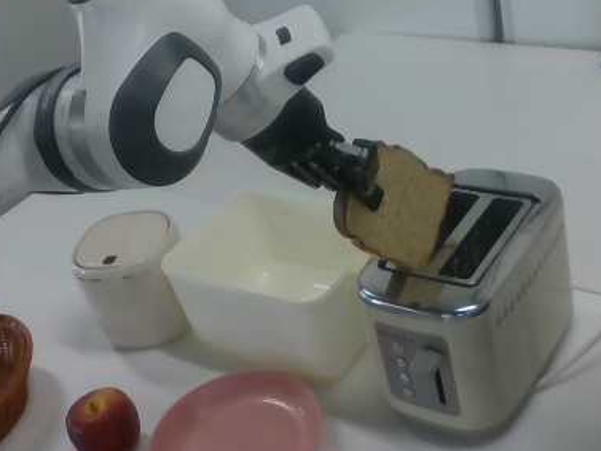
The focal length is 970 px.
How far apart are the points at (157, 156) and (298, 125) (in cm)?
16.8
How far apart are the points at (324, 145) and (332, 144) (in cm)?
1.0
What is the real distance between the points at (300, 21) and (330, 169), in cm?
14.8
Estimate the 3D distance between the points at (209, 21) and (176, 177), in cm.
12.2
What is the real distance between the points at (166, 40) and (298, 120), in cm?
15.8
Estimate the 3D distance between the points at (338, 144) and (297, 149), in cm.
4.3
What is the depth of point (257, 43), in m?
0.78
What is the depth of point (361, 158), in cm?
84.5
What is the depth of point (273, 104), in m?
0.79
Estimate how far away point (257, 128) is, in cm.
79.7
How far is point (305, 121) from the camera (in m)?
0.82
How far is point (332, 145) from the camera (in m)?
0.85
